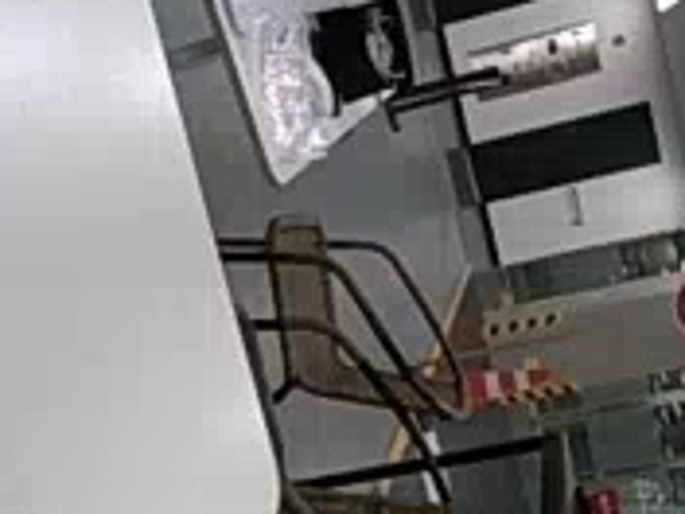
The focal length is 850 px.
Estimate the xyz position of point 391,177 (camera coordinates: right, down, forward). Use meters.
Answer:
(0.396, -0.624, 6.614)

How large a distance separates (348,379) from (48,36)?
146.5 centimetres

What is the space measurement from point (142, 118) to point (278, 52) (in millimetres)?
687

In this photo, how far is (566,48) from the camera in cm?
984.5

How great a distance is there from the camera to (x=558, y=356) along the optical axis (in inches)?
315.98

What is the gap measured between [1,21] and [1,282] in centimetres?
15.2

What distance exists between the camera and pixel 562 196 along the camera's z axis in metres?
10.156

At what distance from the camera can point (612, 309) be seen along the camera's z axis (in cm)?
786.2

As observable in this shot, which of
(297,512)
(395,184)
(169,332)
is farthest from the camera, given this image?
(395,184)

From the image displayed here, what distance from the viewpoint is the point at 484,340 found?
823.7 centimetres

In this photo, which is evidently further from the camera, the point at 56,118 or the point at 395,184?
the point at 395,184

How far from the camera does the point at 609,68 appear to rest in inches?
384.37

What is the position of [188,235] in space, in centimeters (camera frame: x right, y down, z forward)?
(-11.2, -1.6, 64.0)

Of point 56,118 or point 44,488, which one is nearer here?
point 44,488

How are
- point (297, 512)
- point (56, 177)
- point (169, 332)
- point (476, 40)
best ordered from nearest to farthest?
point (56, 177), point (169, 332), point (297, 512), point (476, 40)

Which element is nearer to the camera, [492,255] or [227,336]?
[227,336]

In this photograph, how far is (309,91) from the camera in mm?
1379

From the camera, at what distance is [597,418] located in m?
10.441

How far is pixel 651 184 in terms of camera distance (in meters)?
9.878

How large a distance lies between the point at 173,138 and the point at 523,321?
7874 millimetres

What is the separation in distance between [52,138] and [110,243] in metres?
0.074

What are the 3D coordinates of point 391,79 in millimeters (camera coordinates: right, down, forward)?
(99, -348, 1658)

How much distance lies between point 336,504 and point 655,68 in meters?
9.196
